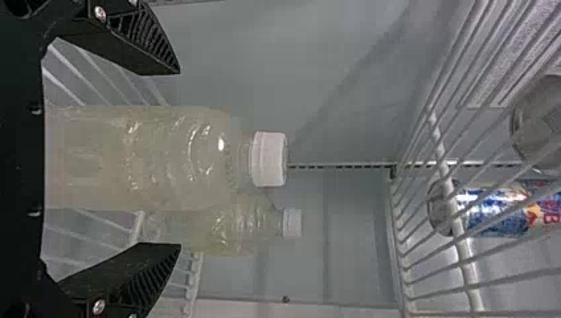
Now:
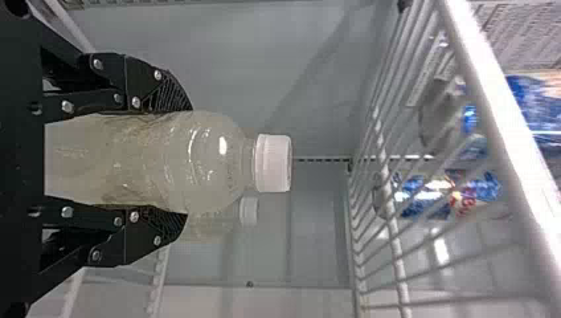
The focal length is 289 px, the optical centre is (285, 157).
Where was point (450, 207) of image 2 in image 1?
[528, 224]
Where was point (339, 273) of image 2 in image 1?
[383, 290]
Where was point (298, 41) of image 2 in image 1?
[347, 39]
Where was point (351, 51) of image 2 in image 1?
[406, 48]
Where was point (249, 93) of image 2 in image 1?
[288, 97]
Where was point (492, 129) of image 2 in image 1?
out of view
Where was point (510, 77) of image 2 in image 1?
out of view
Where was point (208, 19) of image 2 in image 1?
[249, 18]
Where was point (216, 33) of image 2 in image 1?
[257, 34]
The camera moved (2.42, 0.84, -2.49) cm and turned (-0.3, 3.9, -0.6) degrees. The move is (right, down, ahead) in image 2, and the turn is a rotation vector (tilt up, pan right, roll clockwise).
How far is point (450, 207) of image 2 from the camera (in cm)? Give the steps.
Match in image 1: (528, 224)
Lens distortion: small
With the camera's turn undone = (528, 224) rotated by (0.3, -3.9, 0.6) degrees = (495, 221)
Shift in x = 495 - 450 = 45 px
Pixels from centre = 495 - 285 = 210 px
Depth = (focal length * move right - pixels from centre * move ahead) / shift = (289 * 2.42 - 210 * (-2.49)) / 45 = (699.38 - (-522.9)) / 45 = 1222.28 / 45 = 27.2 cm
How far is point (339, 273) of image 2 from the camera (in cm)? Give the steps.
Match in image 1: (383, 290)
Lens distortion: small
With the camera's turn undone = (383, 290) rotated by (0.3, -3.9, 0.6) degrees = (360, 286)
Shift in x = 360 - 339 = 21 px
Pixels from centre = 360 - 285 = 75 px
Depth = (focal length * move right - pixels from centre * move ahead) / shift = (289 * 2.42 - 75 * (-2.49)) / 21 = (699.38 - (-186.75)) / 21 = 886.13 / 21 = 42.2 cm
